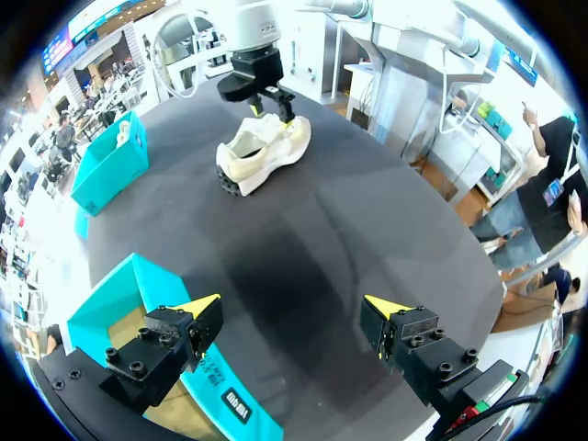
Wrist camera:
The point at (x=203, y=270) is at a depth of 35 centimetres.
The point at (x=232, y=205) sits 42 centimetres from the camera.
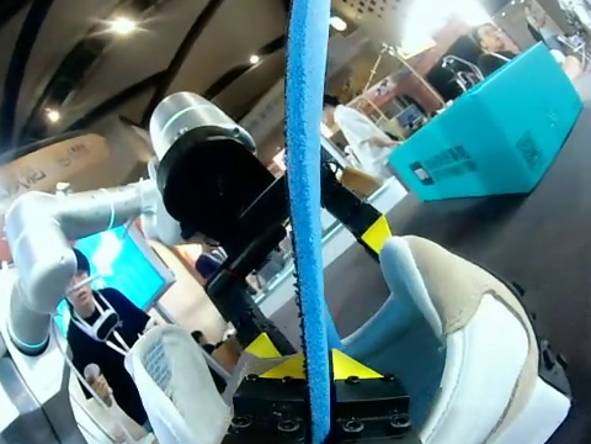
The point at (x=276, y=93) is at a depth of 660 centimetres.
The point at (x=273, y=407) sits 7 centimetres from the camera.
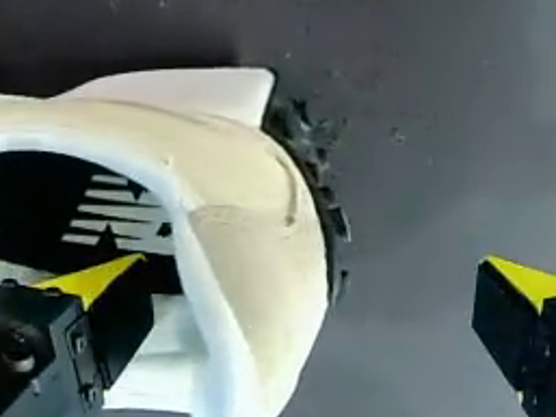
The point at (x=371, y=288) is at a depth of 21 centimetres.
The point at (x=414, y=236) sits 20 centimetres from the camera.
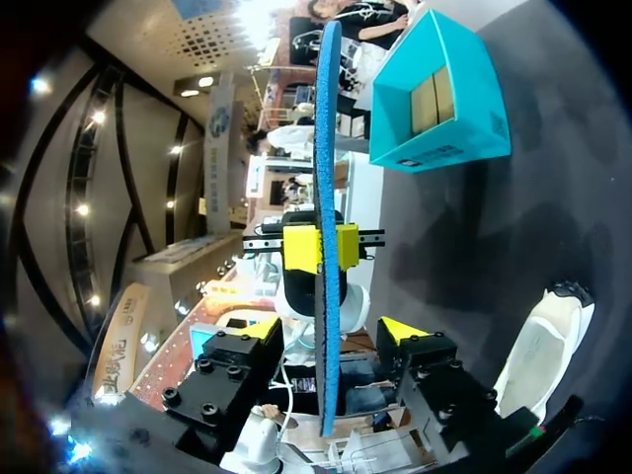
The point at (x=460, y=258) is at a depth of 37 centimetres.
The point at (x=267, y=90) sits 468 centimetres from the camera.
